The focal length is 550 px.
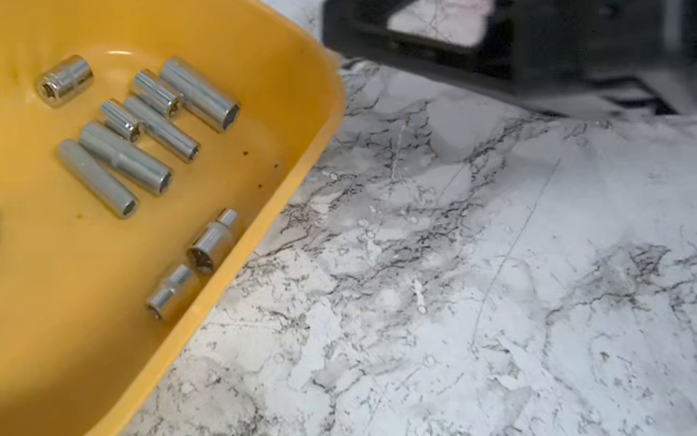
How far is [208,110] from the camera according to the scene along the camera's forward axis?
0.284 m

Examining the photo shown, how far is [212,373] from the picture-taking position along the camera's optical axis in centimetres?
22.1

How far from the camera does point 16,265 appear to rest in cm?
20.8

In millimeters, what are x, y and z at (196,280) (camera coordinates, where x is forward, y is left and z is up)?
(234, 68, -26)

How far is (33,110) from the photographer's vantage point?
0.823 feet

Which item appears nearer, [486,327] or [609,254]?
[486,327]

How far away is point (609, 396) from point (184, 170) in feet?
0.780

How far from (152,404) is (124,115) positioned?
0.133 meters

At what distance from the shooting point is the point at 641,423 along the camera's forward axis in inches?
11.86

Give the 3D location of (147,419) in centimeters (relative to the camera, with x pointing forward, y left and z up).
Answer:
(20.0, 7.7, -7.3)

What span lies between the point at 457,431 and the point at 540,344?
0.074m

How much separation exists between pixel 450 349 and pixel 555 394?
2.21 inches

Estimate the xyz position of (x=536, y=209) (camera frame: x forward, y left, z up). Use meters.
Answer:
(0.363, -0.110, 0.004)

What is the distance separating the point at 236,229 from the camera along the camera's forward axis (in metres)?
0.252

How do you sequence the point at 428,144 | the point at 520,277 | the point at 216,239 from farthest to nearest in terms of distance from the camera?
1. the point at 428,144
2. the point at 520,277
3. the point at 216,239

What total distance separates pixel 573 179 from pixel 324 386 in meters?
0.238

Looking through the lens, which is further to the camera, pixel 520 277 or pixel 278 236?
pixel 520 277

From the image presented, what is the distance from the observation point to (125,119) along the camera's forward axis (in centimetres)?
25.8

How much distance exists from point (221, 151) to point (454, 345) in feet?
0.486

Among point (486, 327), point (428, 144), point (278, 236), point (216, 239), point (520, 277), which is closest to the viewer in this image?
point (216, 239)

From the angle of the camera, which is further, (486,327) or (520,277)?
(520,277)

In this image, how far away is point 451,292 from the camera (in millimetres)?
298

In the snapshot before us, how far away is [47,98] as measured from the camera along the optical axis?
0.255 meters
